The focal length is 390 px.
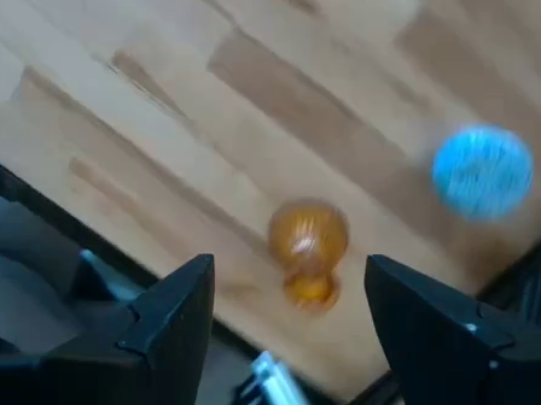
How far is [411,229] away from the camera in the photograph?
1.111 ft

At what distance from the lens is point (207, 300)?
94 mm

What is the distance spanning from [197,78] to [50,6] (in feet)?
0.421

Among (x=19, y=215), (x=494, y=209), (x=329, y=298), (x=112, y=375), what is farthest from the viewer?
(x=19, y=215)

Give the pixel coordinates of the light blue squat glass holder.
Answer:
(484, 171)

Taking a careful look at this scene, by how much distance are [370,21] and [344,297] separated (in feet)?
0.768

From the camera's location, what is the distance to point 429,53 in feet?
0.960

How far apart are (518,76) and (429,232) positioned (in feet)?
0.446

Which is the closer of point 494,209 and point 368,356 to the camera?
point 494,209

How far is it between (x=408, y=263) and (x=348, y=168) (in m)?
0.103

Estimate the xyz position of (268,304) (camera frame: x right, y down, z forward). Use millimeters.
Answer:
(-2, 98, 375)

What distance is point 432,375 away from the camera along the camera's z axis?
75 mm

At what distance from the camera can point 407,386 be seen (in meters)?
0.083

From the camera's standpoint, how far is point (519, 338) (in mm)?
63

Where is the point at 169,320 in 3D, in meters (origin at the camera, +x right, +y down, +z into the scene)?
(-0.017, 0.020, 0.067)

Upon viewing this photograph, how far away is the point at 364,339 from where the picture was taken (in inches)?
14.90

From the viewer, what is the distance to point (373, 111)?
309 mm
